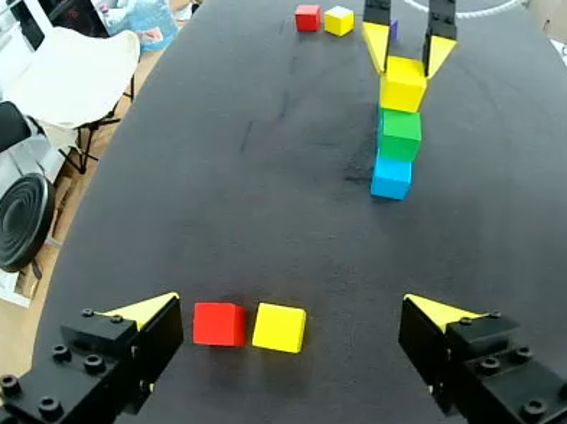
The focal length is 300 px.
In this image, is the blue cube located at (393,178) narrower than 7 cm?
yes
